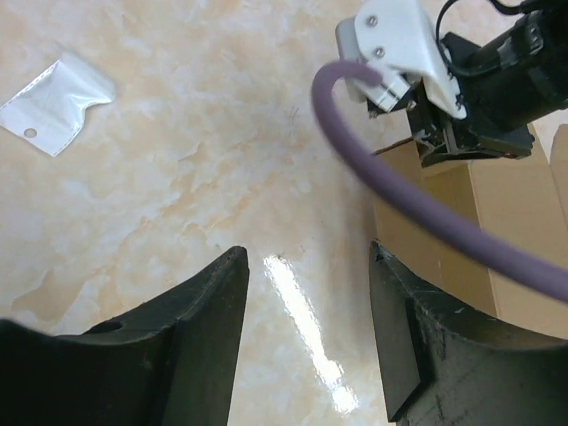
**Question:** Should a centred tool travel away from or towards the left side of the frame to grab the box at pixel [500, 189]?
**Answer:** away from

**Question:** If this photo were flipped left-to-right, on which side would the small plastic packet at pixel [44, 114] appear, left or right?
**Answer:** right

